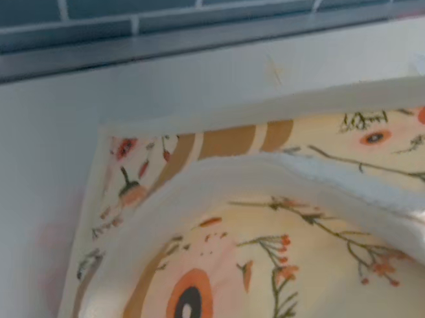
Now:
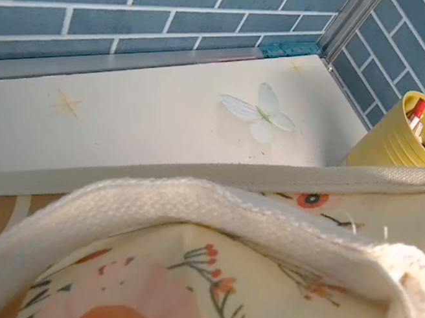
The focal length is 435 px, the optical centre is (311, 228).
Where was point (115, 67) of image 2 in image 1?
[315, 27]
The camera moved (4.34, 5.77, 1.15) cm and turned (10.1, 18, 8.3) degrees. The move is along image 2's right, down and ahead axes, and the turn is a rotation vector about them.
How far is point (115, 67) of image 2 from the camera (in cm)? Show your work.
Match in image 1: (315, 27)
Lens distortion: small, but non-square pixels can throw off triangulation
Depth ≈ 50.2 cm
